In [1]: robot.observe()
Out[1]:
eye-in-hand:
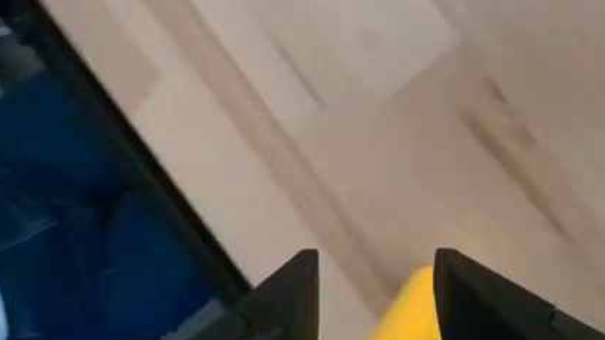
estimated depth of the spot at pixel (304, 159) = 24 centimetres
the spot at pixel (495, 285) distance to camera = 8 centimetres
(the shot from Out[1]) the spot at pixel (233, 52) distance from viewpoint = 24 centimetres
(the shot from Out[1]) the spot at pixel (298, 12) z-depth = 21 centimetres
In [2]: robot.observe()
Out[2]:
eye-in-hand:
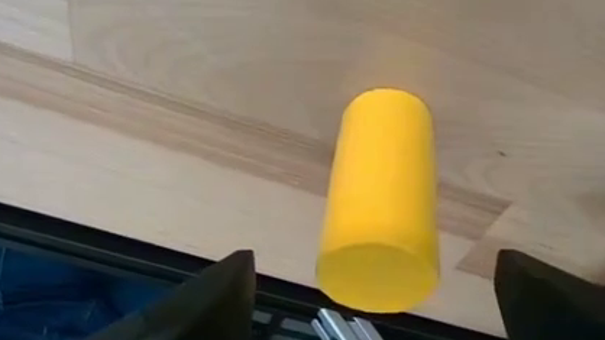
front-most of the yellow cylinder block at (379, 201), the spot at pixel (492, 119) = the yellow cylinder block at (379, 201)
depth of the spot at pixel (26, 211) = 22 centimetres
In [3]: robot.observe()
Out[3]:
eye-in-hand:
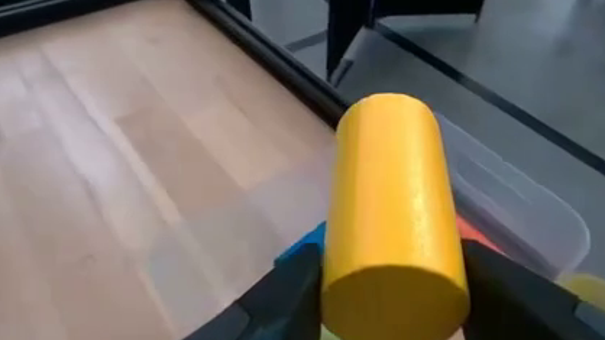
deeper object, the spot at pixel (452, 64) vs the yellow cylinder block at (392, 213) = the spot at pixel (452, 64)
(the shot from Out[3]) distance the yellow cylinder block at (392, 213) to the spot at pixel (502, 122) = 191 centimetres
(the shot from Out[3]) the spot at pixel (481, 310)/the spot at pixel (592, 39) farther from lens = the spot at pixel (592, 39)
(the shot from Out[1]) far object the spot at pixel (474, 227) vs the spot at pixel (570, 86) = the spot at pixel (474, 227)
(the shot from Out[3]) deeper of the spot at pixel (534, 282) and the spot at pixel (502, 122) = the spot at pixel (502, 122)
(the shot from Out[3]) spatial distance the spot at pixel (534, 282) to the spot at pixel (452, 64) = 220 centimetres
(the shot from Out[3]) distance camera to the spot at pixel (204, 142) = 40 centimetres
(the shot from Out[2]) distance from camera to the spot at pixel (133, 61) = 16 centimetres
